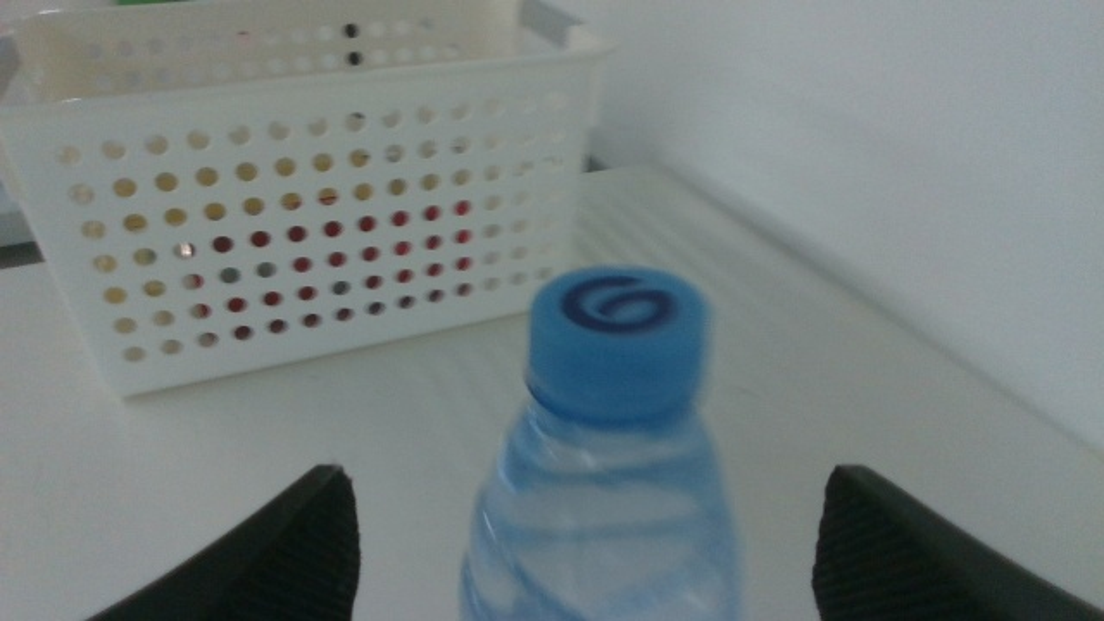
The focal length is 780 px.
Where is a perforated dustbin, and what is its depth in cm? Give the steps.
Pixel: (294, 190)
Opposite edges: (21, 207), (579, 175)
Size in the image = sqrt((579 - 21)^2 + (207 - 175)^2) = 559 px
True size ≈ 23.6 cm
Depth = focal length * true size / size in the image = 780 * 23.6 / 559 = 32.9 cm
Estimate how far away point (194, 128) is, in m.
0.299
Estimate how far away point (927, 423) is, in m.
0.378
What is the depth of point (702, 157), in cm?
57.9
